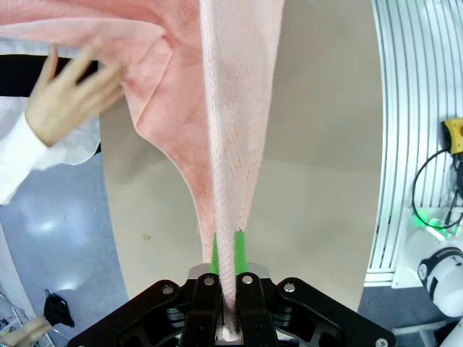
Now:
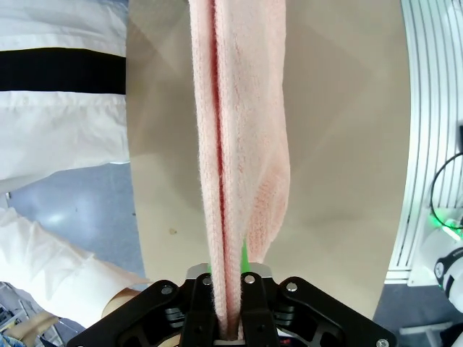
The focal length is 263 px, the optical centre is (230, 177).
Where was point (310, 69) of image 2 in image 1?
[276, 69]
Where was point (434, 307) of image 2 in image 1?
[426, 307]
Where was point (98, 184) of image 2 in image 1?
[84, 191]
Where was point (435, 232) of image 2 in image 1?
[419, 232]
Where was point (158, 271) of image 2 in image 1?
[136, 277]
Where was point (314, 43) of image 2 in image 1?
[280, 43]
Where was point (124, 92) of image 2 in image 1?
hidden
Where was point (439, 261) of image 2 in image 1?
[422, 262]
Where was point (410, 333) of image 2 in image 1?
[403, 333]
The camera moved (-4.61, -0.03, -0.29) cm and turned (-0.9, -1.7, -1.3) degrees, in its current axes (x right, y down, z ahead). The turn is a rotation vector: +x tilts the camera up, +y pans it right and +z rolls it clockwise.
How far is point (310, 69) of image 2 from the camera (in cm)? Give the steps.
Same point in image 1: (276, 69)
Lens distortion: too large to triangulate
Estimated depth ≈ 43.6 cm
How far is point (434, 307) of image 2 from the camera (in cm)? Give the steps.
Same point in image 1: (426, 307)
Lens distortion: too large to triangulate
Estimated depth ≈ 127.8 cm
